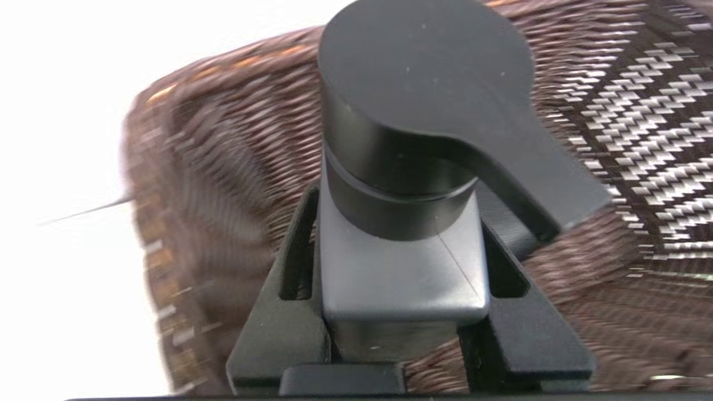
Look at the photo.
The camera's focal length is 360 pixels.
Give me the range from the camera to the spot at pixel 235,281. 16.0 cm.
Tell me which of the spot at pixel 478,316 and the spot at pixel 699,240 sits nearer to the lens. The spot at pixel 478,316.
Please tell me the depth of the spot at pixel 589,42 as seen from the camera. 22.0 cm.
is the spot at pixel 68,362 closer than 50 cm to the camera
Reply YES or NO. YES.
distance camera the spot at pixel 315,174 22.7 cm.
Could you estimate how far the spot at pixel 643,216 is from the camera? 23.5 cm.
